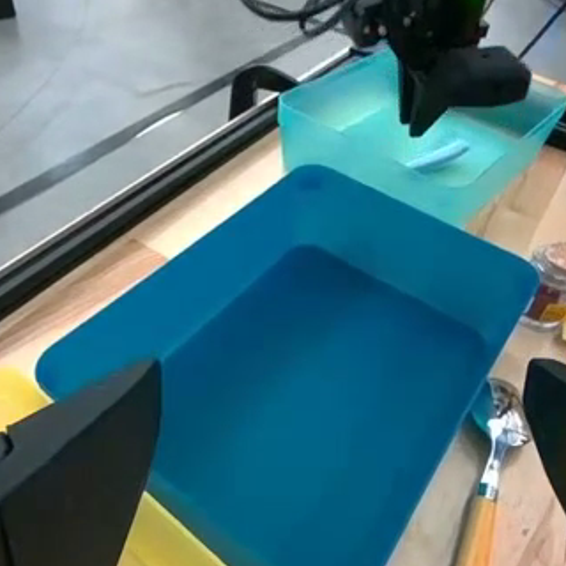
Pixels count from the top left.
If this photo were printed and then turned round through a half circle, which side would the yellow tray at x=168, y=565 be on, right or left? right
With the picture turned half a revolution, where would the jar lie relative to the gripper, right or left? left
